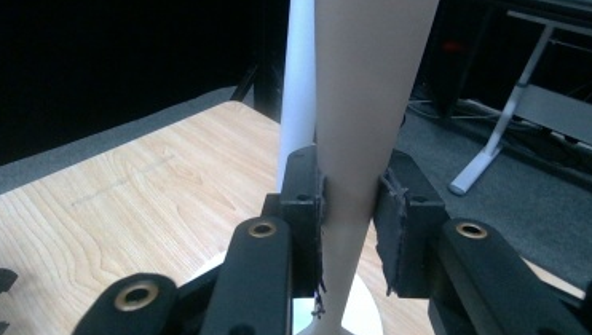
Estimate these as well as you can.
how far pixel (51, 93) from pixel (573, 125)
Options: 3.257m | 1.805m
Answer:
1.805m
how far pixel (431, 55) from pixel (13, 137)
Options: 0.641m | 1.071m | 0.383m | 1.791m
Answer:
1.791m
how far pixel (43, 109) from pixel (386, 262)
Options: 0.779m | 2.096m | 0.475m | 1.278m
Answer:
1.278m
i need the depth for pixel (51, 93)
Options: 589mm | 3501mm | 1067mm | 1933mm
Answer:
1067mm
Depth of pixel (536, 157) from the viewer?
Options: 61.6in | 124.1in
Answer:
61.6in
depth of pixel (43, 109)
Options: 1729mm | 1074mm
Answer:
1074mm
